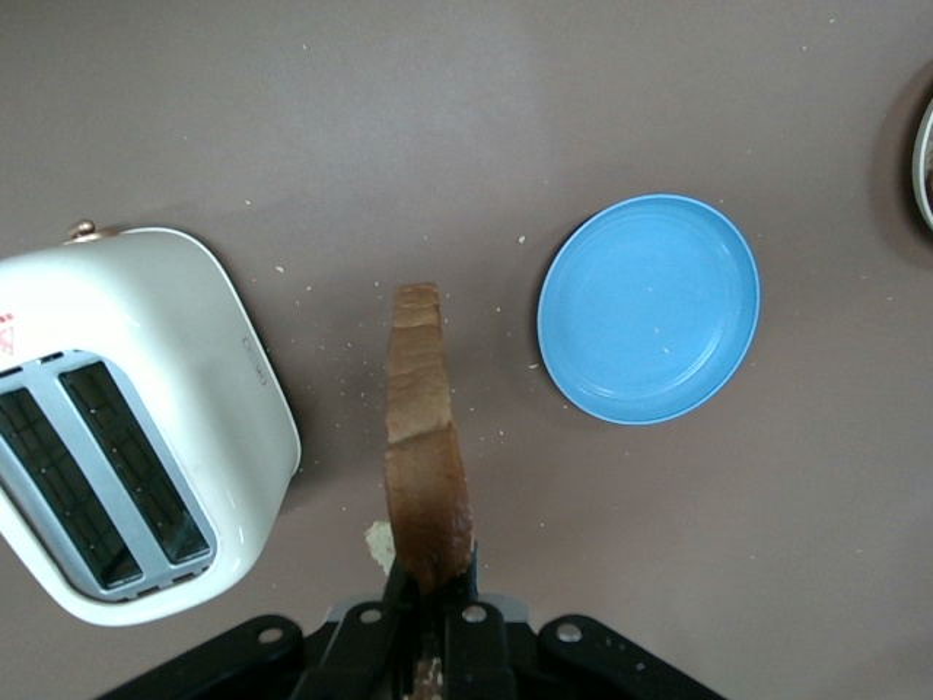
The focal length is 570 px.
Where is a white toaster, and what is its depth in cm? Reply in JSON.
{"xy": [131, 465], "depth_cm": 33.1}
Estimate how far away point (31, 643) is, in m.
0.507
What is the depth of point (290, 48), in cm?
40.6
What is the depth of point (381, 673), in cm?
9.8
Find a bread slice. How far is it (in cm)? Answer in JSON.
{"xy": [426, 480], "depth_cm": 13.3}
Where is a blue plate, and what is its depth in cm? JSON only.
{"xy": [649, 295], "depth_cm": 49.1}
